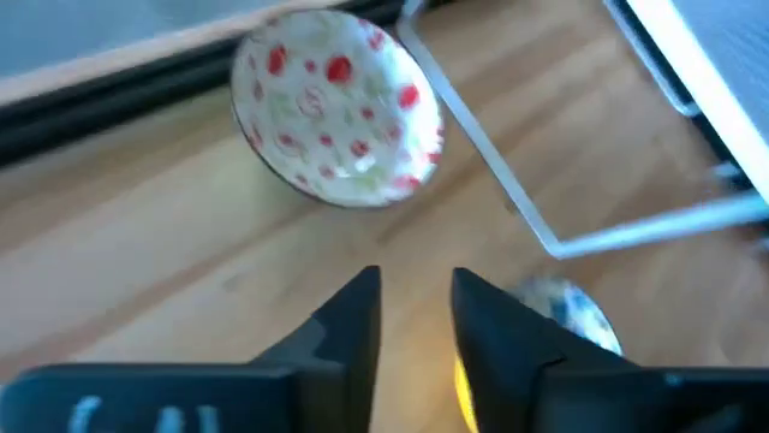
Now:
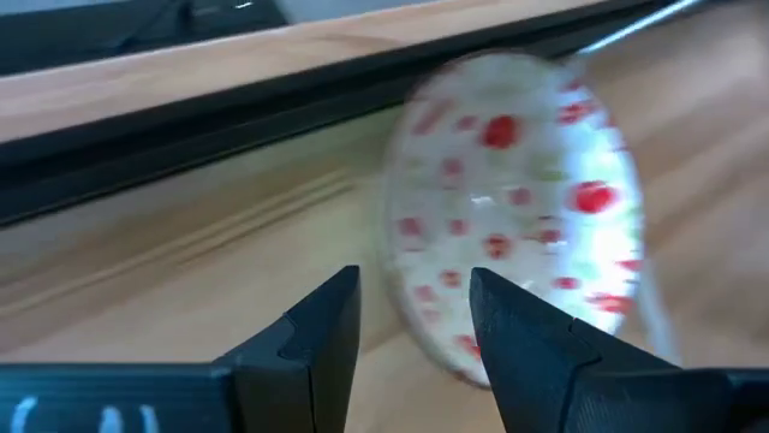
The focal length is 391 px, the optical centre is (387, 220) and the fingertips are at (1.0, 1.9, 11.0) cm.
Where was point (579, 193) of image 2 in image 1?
[400, 96]
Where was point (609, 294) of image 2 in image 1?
[428, 151]
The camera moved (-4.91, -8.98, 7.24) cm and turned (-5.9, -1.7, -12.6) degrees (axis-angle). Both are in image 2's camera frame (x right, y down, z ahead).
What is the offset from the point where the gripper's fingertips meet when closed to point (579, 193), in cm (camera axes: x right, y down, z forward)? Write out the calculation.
Match in image 1: (400, 96)
Lens distortion: small
Without the rotation = (400, 96) rotated by (5.9, 1.7, 12.6) degrees = (445, 57)
Shift in y = 57 - 193 = -136 px
Pixels from centre = 57 - 220 = -163 px
Depth = (focal length * move down - pixels from centre * move ahead) / shift = (391 * (-8.98) - (-163) * 7.24) / (-136) = (-3511.18 - (-1180.12)) / (-136) = -2331.06 / (-136) = 17.1 cm
Right of the camera = (x - centre x) * depth / focal length = (579 - 387) * 17.1 / 391 = 8.4 cm
Down from the camera = (y - centre y) * depth / focal length = (193 - 220) * 17.1 / 391 = -1.2 cm
Offset = (right, down, depth) - fingertips = (8.4, -1.2, 17.1) - (1.0, 1.9, 11.0) = (7.4, -3.1, 6.1) cm
Would the fingertips close on that exact spot? no
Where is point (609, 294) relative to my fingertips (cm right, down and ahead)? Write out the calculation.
Match in image 1: (428, 151)
Lens distortion: small
Without the rotation = (428, 151) rotated by (5.9, 1.7, 12.6) degrees = (460, 121)
Shift in y = 121 - 294 = -173 px
Pixels from centre = 121 - 220 = -99 px
Depth = (focal length * move down - pixels from centre * move ahead) / shift = (391 * (-8.98) - (-99) * 7.24) / (-173) = (-3511.18 - (-716.76)) / (-173) = -2794.42 / (-173) = 16.2 cm
Right of the camera: about 9.4 cm
Down from the camera: about 3.1 cm
Offset = (right, down, depth) - fingertips = (9.4, 3.1, 16.2) - (1.0, 1.9, 11.0) = (8.4, 1.2, 5.2) cm
Would the fingertips close on that exact spot? no
